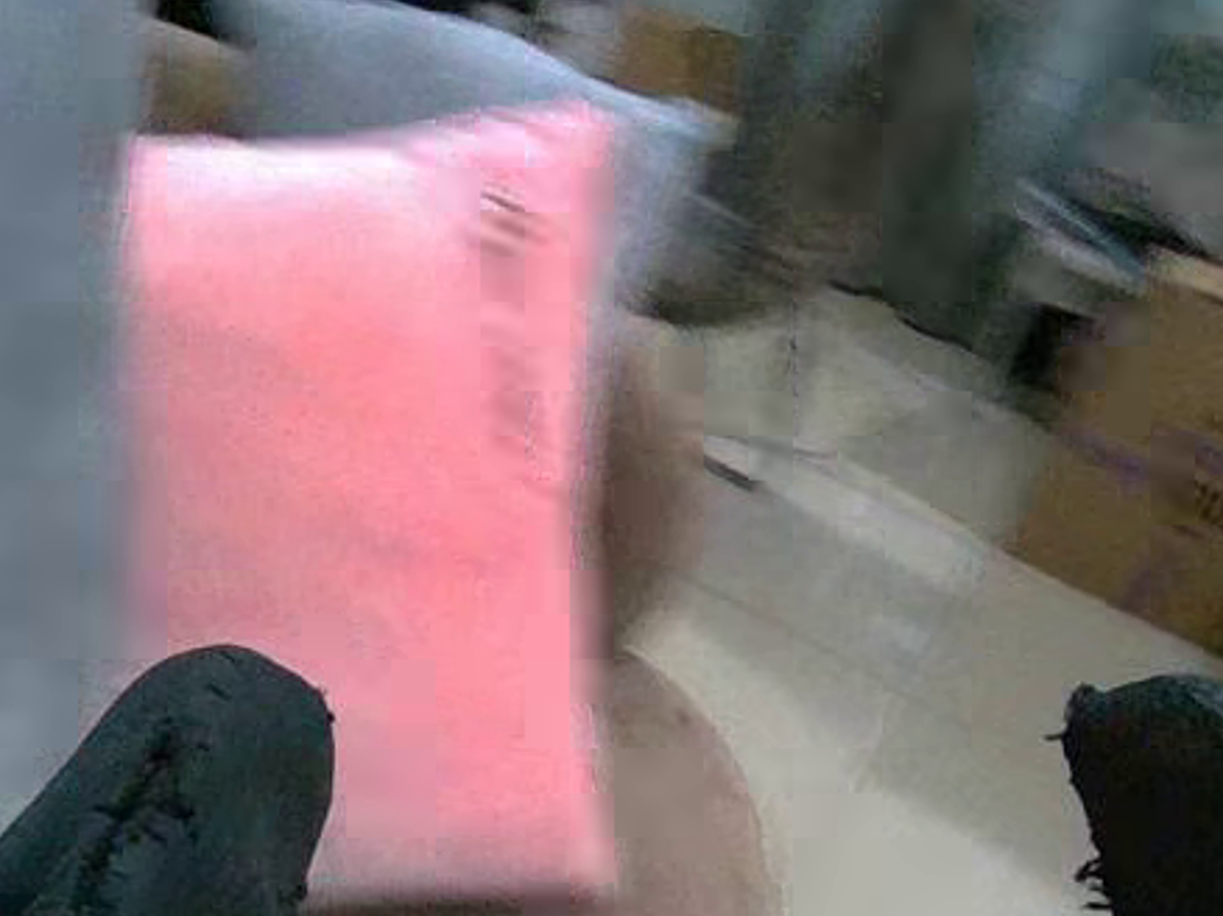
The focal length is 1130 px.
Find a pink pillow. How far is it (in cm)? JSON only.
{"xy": [356, 308], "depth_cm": 48.4}
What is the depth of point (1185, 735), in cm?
8.5
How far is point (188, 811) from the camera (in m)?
0.073
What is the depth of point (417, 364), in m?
0.489
